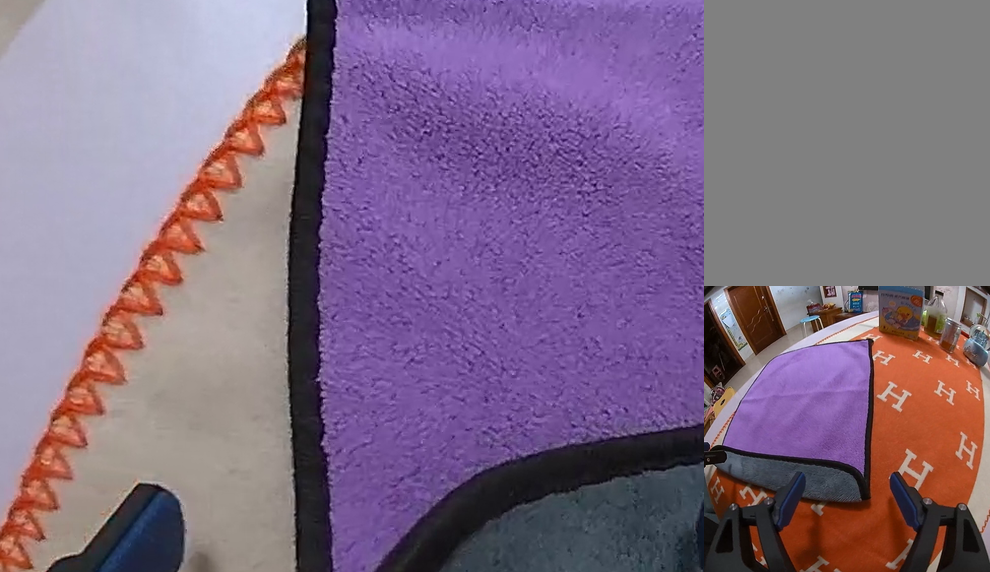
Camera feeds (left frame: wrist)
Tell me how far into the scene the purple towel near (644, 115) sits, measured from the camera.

14.5 cm

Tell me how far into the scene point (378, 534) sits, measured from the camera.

12.7 cm

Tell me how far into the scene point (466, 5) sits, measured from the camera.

15.4 cm

